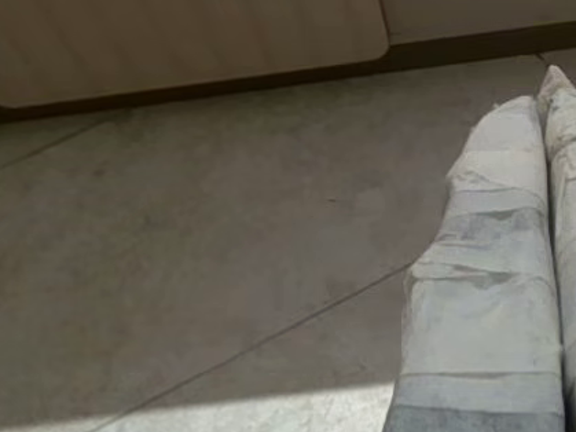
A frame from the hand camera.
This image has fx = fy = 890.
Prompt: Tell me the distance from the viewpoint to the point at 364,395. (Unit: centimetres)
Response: 78.5 cm.

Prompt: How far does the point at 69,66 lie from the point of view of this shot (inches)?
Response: 37.7 in.

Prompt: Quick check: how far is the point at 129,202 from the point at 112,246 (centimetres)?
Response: 5.3 cm.

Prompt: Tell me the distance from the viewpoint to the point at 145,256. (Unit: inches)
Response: 36.6 in.

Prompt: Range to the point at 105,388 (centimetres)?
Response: 85.9 cm.

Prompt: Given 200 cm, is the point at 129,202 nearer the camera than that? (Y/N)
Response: Y.

